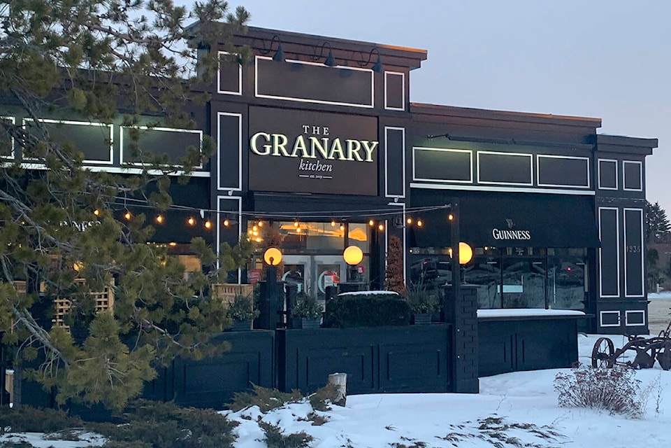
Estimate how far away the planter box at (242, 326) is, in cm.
1235.2
